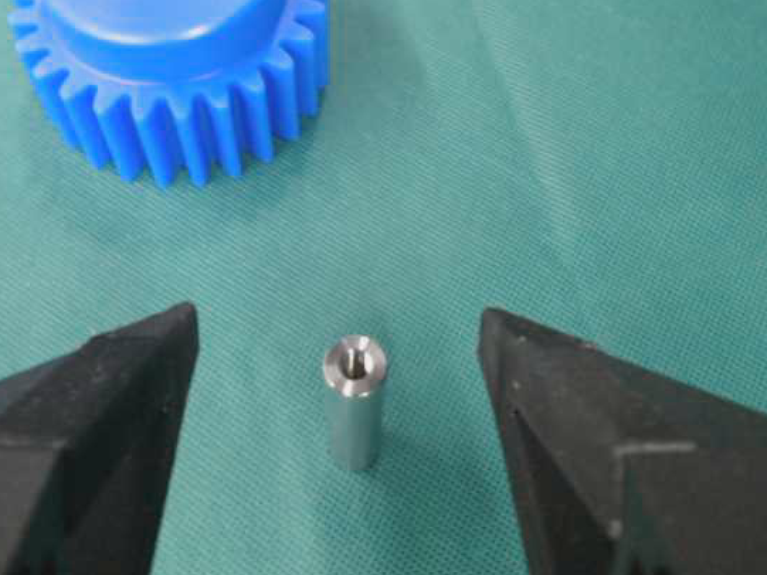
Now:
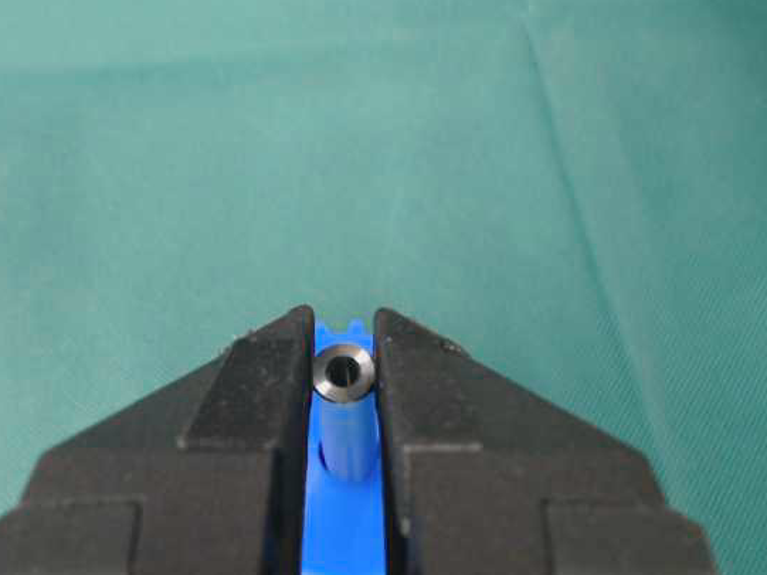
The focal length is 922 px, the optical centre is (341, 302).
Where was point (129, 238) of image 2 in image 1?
out of view
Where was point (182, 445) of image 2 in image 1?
on the gripper
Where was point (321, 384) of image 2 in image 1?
moved
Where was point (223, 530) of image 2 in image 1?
on the gripper
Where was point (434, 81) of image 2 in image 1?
out of view
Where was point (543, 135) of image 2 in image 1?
out of view
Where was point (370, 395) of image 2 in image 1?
moved
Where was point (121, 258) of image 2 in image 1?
out of view
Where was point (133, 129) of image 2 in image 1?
out of view
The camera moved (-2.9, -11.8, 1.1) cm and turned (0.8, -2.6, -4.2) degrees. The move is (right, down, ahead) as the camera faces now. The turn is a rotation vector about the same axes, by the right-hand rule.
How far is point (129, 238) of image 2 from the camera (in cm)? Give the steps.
In image 1: out of view, so can't triangulate
Depth ≈ 28.7 cm
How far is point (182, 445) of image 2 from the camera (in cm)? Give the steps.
In image 1: it moves with the camera, so can't triangulate
Depth ≈ 9.5 cm
